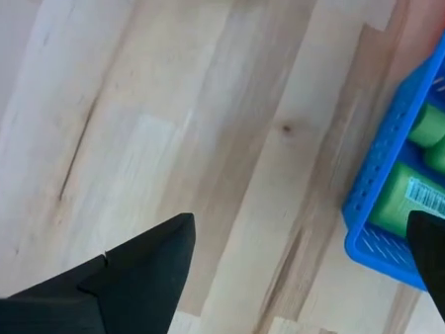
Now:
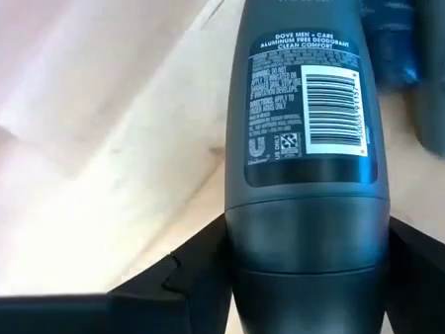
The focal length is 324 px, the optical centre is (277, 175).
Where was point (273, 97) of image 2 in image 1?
out of view
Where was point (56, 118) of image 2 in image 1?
out of view
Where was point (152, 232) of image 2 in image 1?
[123, 30]
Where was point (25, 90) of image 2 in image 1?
out of view
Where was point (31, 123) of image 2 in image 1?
out of view
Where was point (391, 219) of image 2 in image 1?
on the gripper
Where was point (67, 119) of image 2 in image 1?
out of view
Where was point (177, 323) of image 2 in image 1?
on the gripper
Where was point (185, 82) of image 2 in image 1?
out of view
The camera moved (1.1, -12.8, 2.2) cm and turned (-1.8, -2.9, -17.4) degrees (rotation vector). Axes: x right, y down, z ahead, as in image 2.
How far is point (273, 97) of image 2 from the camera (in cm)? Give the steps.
Match in image 1: out of view, so can't triangulate
Depth by eye ~ 7.5 cm
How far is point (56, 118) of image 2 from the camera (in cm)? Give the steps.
Match in image 1: out of view, so can't triangulate
Depth by eye ~ 13.7 cm
